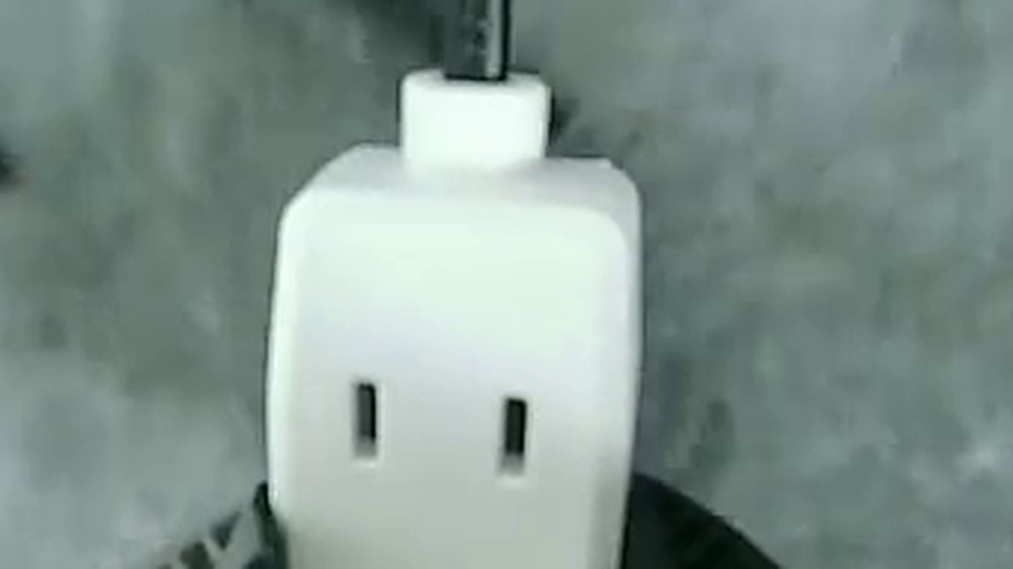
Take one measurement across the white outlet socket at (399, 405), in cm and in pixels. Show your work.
Actual size ≈ 3.0 cm
Edges: (267, 395), (632, 425)
Size in the image = √((632 - 267)² + (425 - 395)²) = 366 px
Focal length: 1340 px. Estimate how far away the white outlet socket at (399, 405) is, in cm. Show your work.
Depth = focal length × actual size / size in the image = 1340 × 3.0 / 366 = 11.0 cm
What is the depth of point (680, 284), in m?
0.129
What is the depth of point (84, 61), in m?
0.137
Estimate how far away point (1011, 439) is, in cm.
12.5
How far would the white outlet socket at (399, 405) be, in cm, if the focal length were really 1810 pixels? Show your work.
Depth = focal length × actual size / size in the image = 1810 × 3.0 / 366 = 14.8 cm
